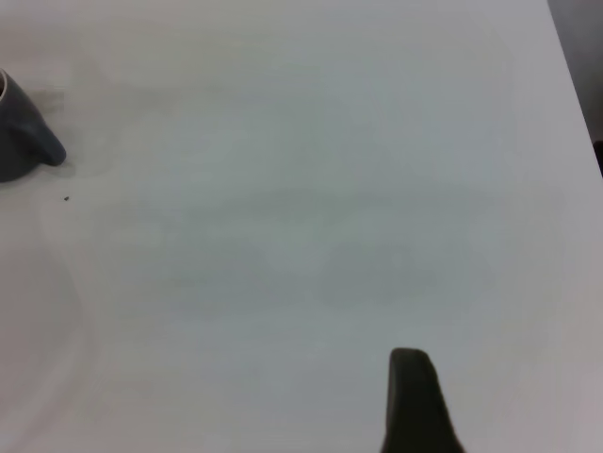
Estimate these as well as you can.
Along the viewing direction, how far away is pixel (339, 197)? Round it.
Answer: 22 inches
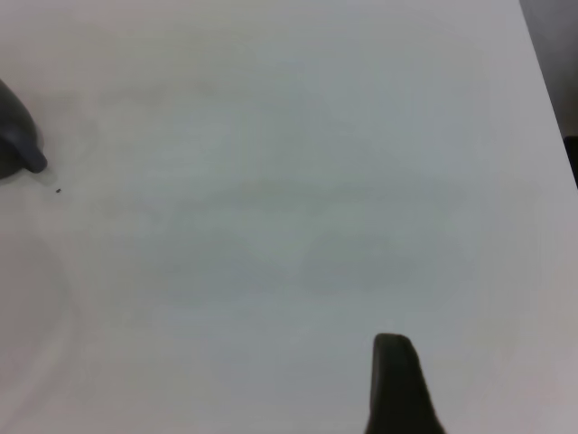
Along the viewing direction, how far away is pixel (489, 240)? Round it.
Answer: 21 inches
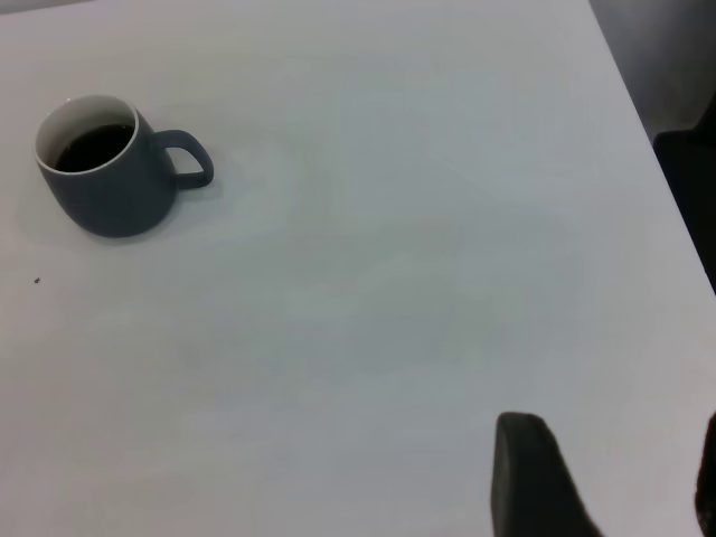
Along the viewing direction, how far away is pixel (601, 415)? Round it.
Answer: 19 inches
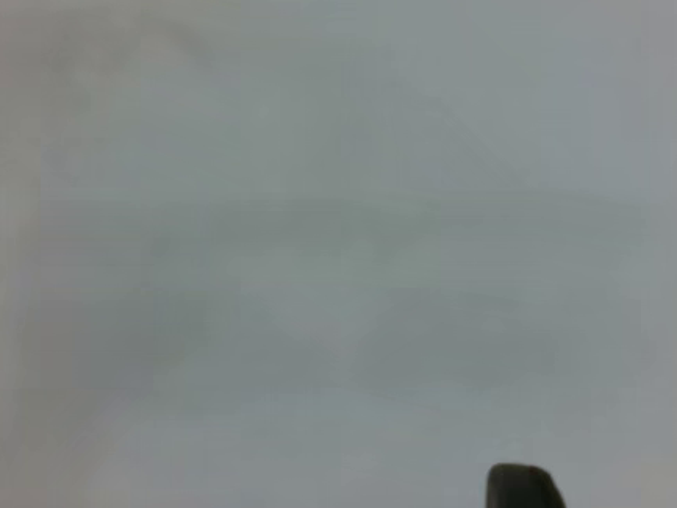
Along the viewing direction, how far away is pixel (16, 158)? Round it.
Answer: 23 inches
